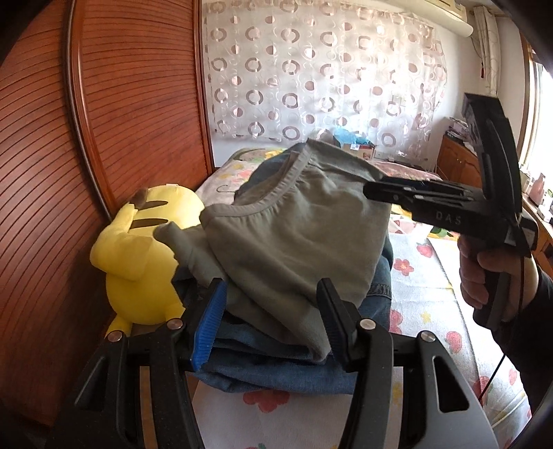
Depth reading at the folded grey pants near (297, 241)? I'd estimate 15.2 centimeters.
Compute the norm of the vector from the folded grey pants near (297, 241) to the spot at pixel (296, 64). Just about 183.4 centimeters.
What's the depth of the spot at pixel (296, 64) in this frame? Maybe 133.3 centimeters.
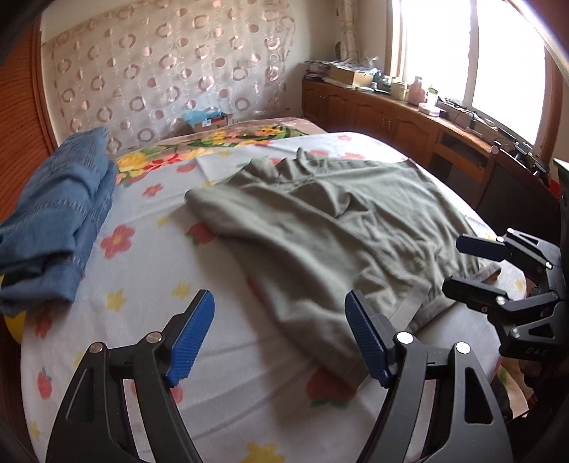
Depth reading at the grey-green pants near (341, 221)? I'd estimate 22.0 centimeters.
Compute the norm of the vector from the grey-green pants near (341, 221) to the spot at pixel (174, 303). Just about 17.6 centimeters.
What's the depth of the spot at pixel (390, 131) in this frame? Maybe 124.4 centimeters.
